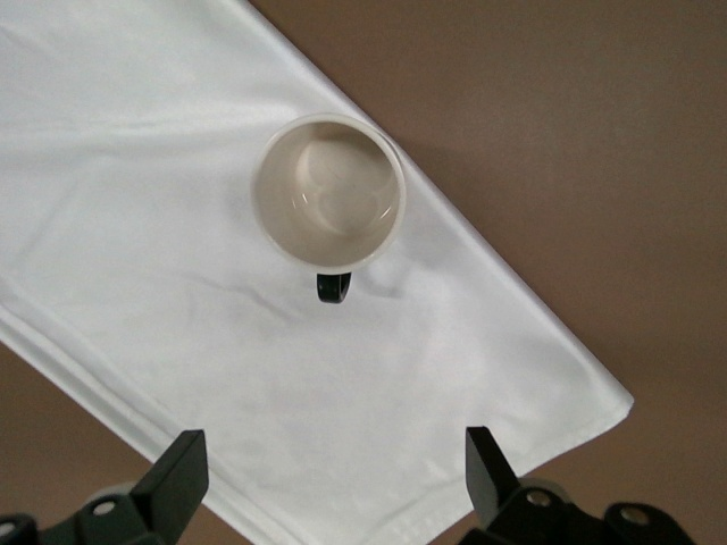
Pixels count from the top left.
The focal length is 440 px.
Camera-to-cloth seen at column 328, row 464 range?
about 37.7 cm
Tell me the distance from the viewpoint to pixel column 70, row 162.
about 32.3 cm
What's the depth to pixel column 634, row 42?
about 28.0 cm
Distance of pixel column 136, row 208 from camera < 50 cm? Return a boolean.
true
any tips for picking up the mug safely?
grip it gently by the rim or handle and keep it upright so it doesn't slip and break.
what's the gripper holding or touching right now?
nothing, it's empty
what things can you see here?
a mug, a white cloth, a brown surface and black gripper fingers
